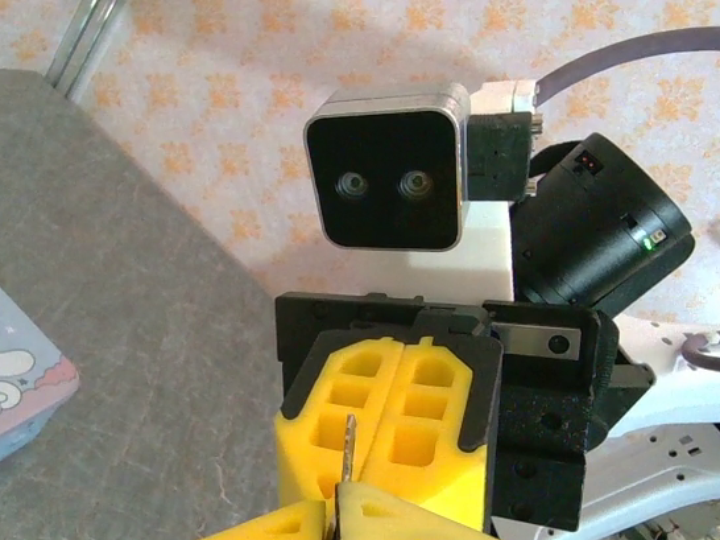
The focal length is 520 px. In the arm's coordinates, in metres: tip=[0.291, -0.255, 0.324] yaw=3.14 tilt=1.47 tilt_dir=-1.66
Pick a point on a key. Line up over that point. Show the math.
Key: pixel (347, 456)
Going straight down, the gripper lands: below the picture
Offset right in the picture ≈ 0.004 m
Offset up in the picture ≈ 0.014 m
Picture right, in the arm's axes = (cos(yaw), sin(yaw)) = (cos(3.14), sin(3.14)) = (-1.000, 0.002)
Picture up, in the arm's axes = (-sin(yaw), cos(yaw)) = (-0.002, -1.000)
Move = offset right × picture right + offset up × picture up = 0.004 × (-1.000, 0.002) + 0.014 × (-0.002, -1.000) = (-0.004, -0.014) m
Goal = tip + move = (0.291, -0.255) + (-0.004, -0.014) = (0.287, -0.269) m
Length of the move = √((-0.004)² + (-0.014)²) = 0.015 m
Already lined up (within 0.02 m)? 0.015 < 0.02, so yes
